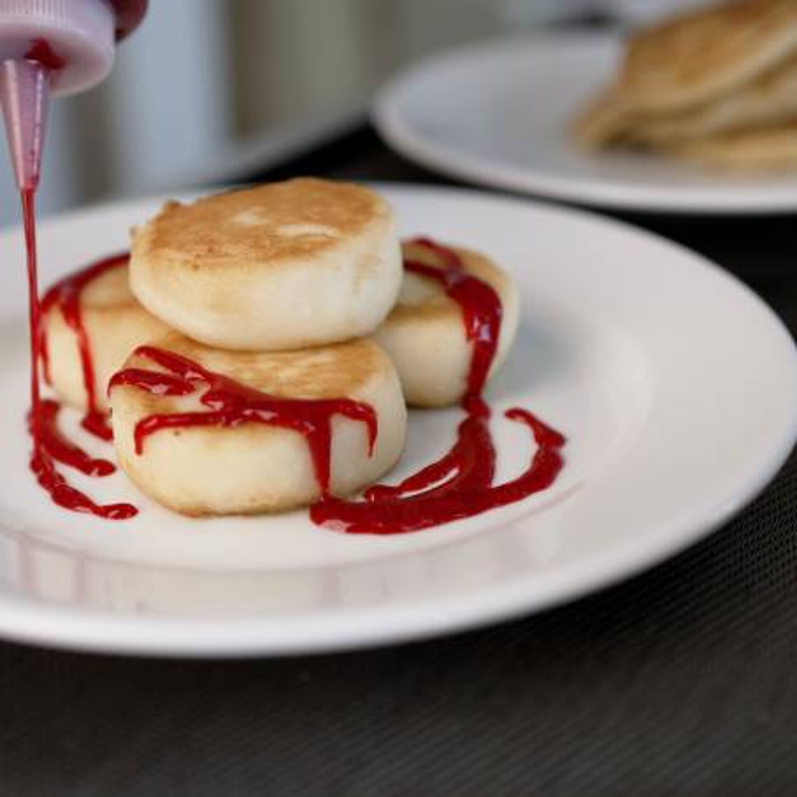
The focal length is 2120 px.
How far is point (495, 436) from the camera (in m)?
0.520
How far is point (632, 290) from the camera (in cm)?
58.3
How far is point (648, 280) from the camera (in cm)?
58.5
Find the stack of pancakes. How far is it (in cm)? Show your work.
Location: (272, 339)
Endpoints: (55, 385), (511, 287)
Size in pixels = sqrt((511 - 55)^2 + (385 - 287)^2) = 466 px
Real size ≈ 11.0 cm
Depth = focal length * real size / size in pixels = 2120 * 11.0 / 466 = 50.0 cm
